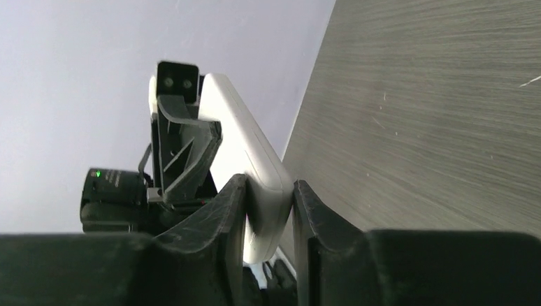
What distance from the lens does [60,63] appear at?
56.3 centimetres

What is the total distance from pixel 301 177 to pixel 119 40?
1.455 feet

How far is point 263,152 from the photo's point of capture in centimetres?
14.4

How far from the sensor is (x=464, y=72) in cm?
33.7

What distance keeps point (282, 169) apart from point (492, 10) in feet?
1.132

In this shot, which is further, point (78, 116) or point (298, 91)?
point (298, 91)

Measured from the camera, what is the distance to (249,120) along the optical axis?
16.5 cm

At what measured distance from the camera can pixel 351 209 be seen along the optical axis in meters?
0.455

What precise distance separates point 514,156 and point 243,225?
28.4 cm

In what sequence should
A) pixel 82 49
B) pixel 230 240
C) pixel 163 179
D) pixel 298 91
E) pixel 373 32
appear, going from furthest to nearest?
pixel 298 91, pixel 82 49, pixel 373 32, pixel 163 179, pixel 230 240

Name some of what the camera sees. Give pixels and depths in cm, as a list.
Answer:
- white remote [244, 142]: 15.0 cm
- table [454, 107]: 34.0 cm

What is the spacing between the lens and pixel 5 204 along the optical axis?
0.598 m

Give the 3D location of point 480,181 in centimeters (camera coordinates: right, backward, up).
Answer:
(21.2, -29.7, -2.9)

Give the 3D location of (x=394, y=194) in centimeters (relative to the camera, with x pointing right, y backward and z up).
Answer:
(16.2, -39.0, -5.4)

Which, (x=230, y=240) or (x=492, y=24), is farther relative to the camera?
(x=492, y=24)

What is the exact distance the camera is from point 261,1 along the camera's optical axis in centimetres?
65.5

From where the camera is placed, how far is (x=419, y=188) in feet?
1.180

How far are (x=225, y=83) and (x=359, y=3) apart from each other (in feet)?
1.534
